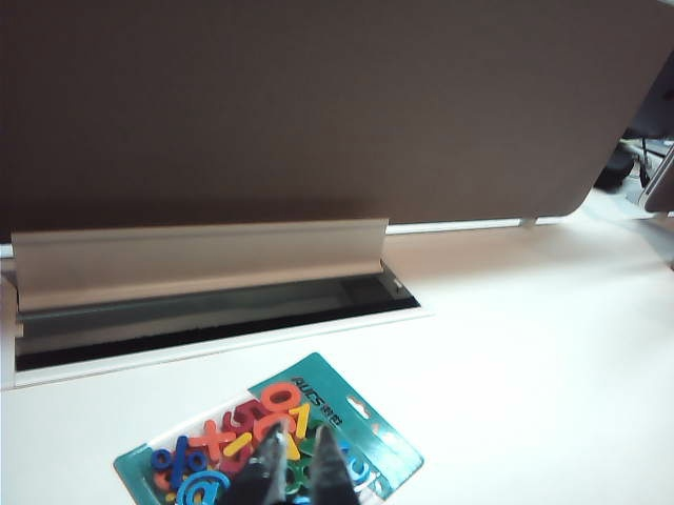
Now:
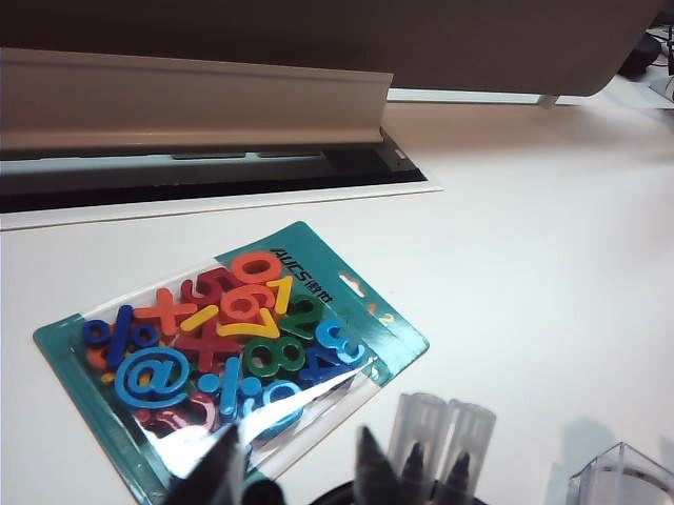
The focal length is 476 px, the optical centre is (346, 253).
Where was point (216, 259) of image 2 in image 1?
[249, 391]
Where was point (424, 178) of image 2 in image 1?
[418, 304]
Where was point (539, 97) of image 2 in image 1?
[520, 220]
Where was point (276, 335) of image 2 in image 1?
[297, 456]
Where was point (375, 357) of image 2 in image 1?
[378, 473]
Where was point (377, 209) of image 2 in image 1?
[379, 337]
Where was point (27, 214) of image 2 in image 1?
[105, 359]
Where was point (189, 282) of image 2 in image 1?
[228, 413]
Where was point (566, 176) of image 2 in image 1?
[545, 293]
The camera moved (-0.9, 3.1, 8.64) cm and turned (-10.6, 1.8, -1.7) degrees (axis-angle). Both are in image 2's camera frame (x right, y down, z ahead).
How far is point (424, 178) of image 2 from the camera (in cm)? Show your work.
Same point in image 1: (418, 304)
Lens distortion: small
With the camera's turn undone = (418, 304) rotated by (10.6, -1.8, 1.7) degrees = (402, 218)
Parallax in y = 218 − 178 = 40 px
Pixels from centre = 218 − 253 = -35 px
Depth = (focal length × move down − pixels from centre × move ahead) / parallax = (476 × 3.1 − (-35) × 8.64) / 40 = (1475.6 − (-302.4)) / 40 = 1778 / 40 = 44.5 cm
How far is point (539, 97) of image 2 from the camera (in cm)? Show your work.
Same point in image 1: (520, 220)
Lens distortion: small
With the camera's turn undone = (520, 220) rotated by (10.6, -1.8, 1.7) degrees = (510, 135)
Parallax in y = 135 − 97 = 38 px
Pixels from centre = 135 − 253 = -118 px
Depth = (focal length × move down − pixels from centre × move ahead) / parallax = (476 × 3.1 − (-118) × 8.64) / 38 = (1475.6 − (-1019.52)) / 38 = 2495.12 / 38 = 65.7 cm
